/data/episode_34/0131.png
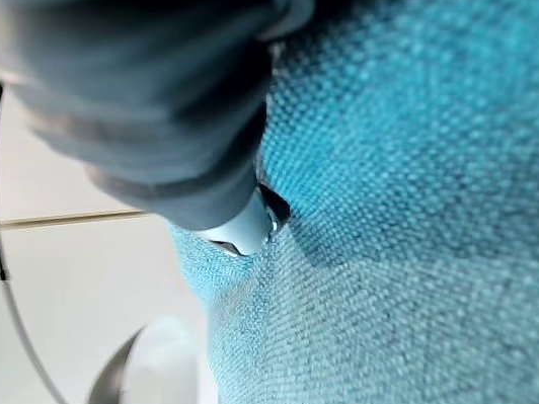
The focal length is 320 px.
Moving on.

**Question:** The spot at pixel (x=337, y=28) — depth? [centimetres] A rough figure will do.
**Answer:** The spot at pixel (x=337, y=28) sits about 7 cm away.

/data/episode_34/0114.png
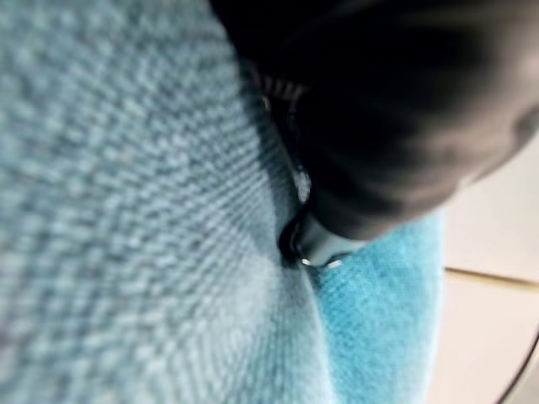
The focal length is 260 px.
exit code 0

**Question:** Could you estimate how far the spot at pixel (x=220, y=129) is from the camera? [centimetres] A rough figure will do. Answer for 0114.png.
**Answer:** Looks like 6 cm.

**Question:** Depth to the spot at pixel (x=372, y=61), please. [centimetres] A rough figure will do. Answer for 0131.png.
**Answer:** About 7 cm from the camera.

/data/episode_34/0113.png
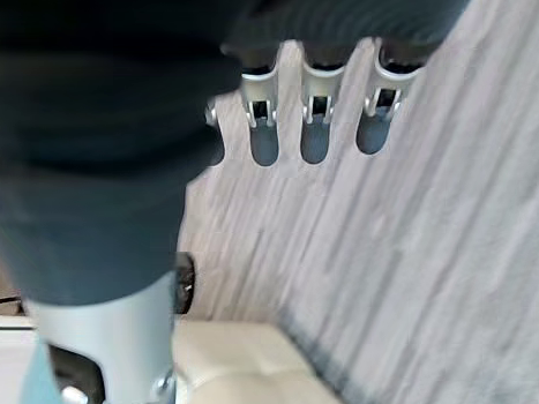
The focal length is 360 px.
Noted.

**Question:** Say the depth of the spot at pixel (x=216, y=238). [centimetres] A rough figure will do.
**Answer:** It's about 143 cm away.

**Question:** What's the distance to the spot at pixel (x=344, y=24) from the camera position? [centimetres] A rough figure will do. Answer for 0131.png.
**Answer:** Roughly 7 cm from the viewpoint.

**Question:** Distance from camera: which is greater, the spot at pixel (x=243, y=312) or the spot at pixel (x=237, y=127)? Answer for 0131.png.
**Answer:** That's the spot at pixel (x=243, y=312).

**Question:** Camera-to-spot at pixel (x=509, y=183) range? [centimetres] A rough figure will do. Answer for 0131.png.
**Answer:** The spot at pixel (x=509, y=183) sits about 7 cm away.

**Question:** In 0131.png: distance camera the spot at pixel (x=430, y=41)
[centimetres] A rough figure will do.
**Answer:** 6 cm.

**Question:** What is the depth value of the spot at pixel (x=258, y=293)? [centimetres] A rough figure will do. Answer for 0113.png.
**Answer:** About 112 cm.

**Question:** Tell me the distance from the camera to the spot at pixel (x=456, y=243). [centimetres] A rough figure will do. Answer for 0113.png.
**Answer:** Its depth is about 69 cm.

